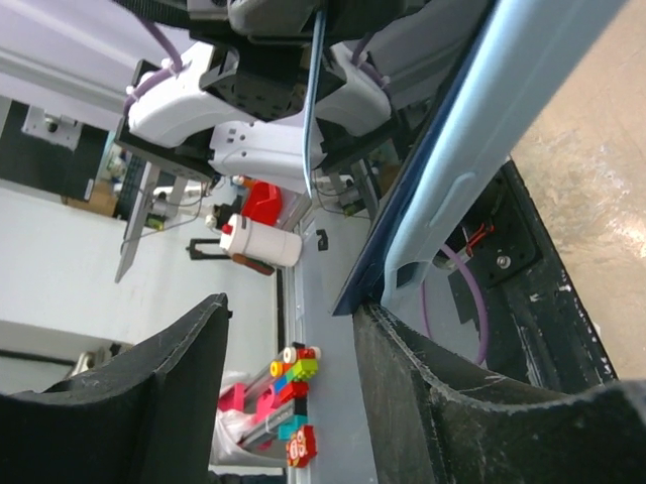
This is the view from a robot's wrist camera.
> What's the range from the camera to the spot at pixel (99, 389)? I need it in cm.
6.7 centimeters
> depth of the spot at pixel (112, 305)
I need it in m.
2.547 meters
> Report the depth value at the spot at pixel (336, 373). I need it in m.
0.712 meters
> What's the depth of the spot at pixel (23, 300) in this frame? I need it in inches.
90.4 inches
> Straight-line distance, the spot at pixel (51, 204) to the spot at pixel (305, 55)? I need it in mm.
3064 millimeters
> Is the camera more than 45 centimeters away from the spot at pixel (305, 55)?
no
